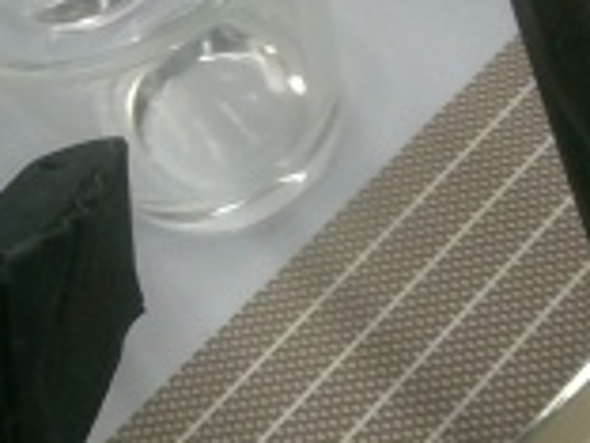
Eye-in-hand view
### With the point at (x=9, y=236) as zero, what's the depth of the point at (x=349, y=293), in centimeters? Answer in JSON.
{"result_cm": 11.2}

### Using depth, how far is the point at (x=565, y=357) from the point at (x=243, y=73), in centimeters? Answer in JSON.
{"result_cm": 10.4}

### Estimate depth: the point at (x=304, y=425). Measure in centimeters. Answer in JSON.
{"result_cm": 18.1}

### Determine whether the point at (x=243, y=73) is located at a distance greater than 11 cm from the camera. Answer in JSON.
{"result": true}

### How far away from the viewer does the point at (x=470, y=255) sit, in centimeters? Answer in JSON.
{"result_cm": 18.6}

